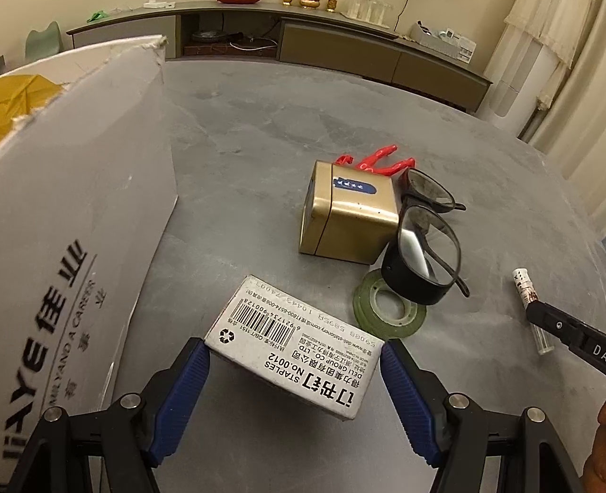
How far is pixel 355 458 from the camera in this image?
0.390ft

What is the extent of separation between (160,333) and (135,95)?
0.121 m

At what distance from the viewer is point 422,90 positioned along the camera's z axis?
1.309 metres

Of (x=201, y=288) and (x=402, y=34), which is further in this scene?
(x=402, y=34)

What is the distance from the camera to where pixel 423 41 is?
4.088ft

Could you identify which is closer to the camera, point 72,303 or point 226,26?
point 72,303

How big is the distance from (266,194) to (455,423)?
191 mm

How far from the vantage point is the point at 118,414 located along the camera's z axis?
0.196 feet

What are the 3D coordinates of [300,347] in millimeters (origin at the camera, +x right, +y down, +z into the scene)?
(-1, 39, 109)

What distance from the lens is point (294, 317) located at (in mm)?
116

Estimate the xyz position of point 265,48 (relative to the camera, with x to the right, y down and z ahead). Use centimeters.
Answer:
(-17.5, -96.8, 117.2)

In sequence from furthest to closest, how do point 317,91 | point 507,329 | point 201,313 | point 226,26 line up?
point 226,26, point 317,91, point 507,329, point 201,313

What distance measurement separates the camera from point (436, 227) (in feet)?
0.617

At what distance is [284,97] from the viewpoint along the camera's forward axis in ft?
1.072

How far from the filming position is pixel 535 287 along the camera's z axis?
219 mm

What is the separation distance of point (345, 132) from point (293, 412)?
0.271 meters

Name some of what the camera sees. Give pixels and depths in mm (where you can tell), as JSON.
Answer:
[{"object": "lighter", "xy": [527, 293], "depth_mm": 191}, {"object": "white staple box", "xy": [292, 345], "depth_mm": 109}, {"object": "cardboard container", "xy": [39, 238]}, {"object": "gold tin", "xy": [349, 214], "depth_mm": 156}, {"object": "grey desk", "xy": [247, 157], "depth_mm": 240}]

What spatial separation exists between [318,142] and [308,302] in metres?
0.172
